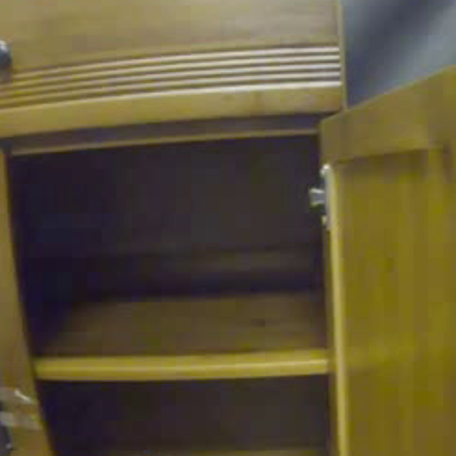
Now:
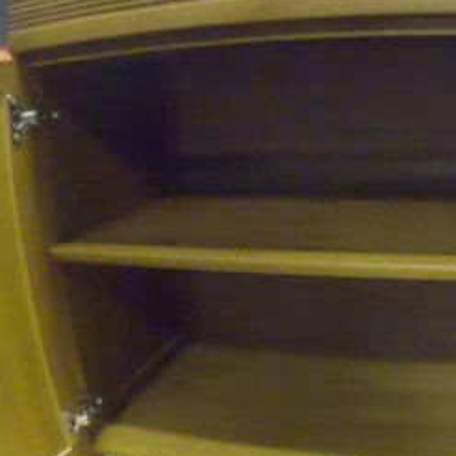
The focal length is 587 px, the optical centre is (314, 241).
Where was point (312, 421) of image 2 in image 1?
out of view
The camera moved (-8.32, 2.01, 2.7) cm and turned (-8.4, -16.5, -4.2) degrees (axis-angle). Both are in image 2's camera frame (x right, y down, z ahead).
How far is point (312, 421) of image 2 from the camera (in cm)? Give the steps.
Match in image 1: out of view, so can't triangulate
Depth by eye ~ 70.8 cm
